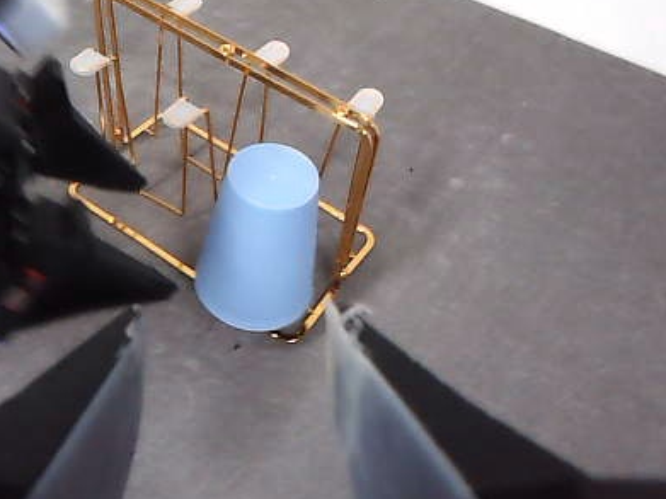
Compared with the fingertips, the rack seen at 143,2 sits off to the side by 0.072 m left.
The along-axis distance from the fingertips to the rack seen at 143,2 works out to 0.424 m.
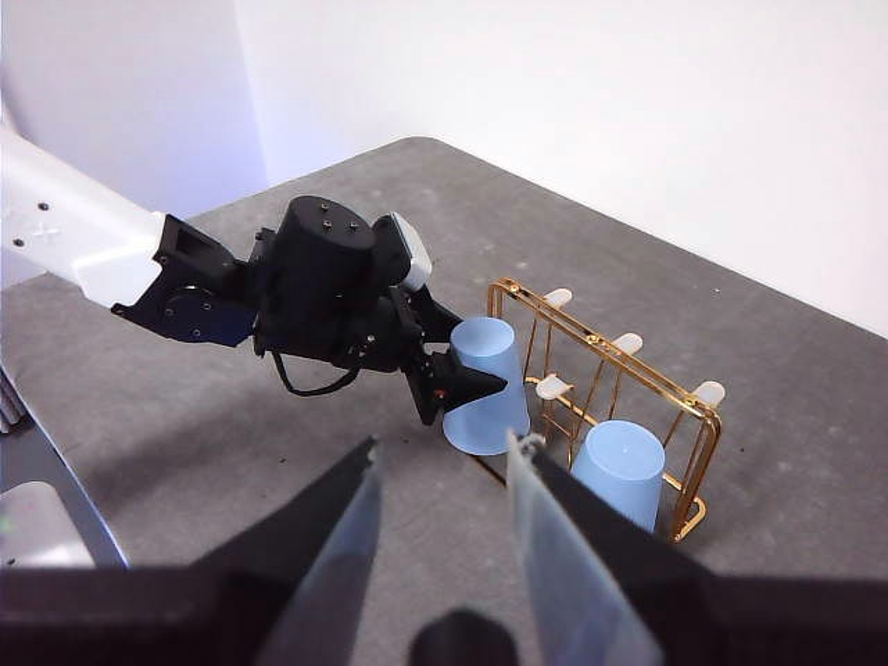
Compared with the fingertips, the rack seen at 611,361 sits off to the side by 0.119 m right.
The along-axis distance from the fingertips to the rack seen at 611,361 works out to 0.333 m.
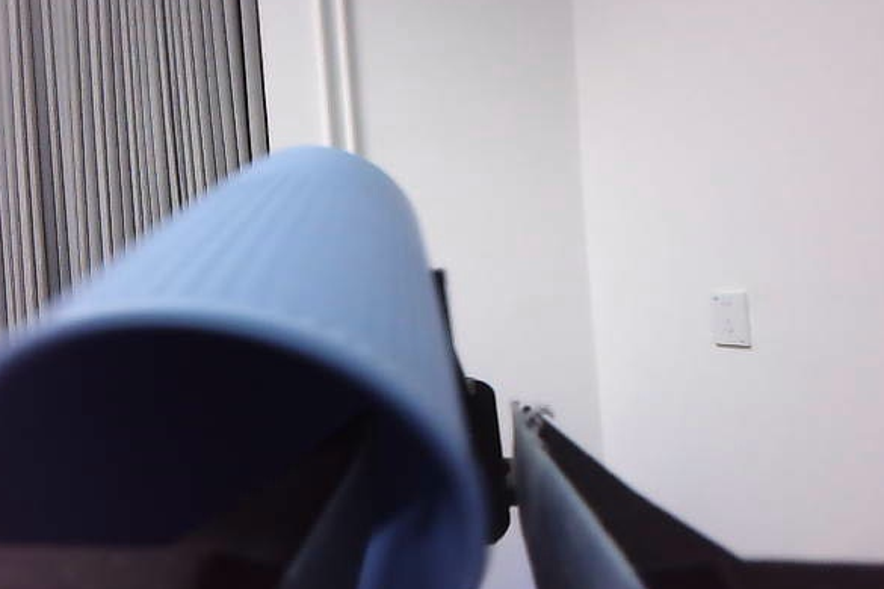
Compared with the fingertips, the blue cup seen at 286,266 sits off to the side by 0.029 m left.
